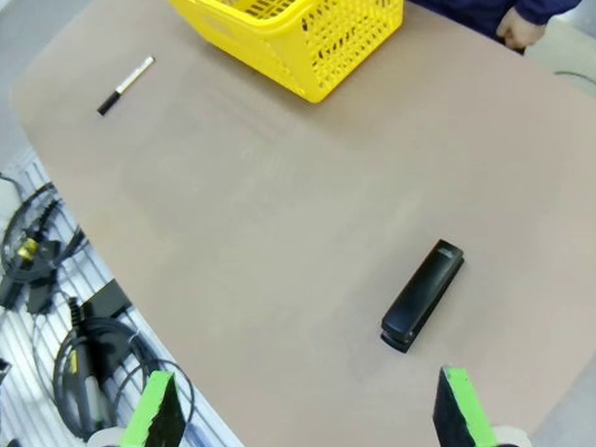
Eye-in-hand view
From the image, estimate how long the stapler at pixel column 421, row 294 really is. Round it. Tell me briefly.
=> 12 cm or so.
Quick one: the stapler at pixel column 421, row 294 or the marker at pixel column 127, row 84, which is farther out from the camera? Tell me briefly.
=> That's the marker.
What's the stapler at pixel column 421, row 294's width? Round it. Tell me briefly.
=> I'd say 3 cm.
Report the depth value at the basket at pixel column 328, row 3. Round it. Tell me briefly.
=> Depth: 48 cm.
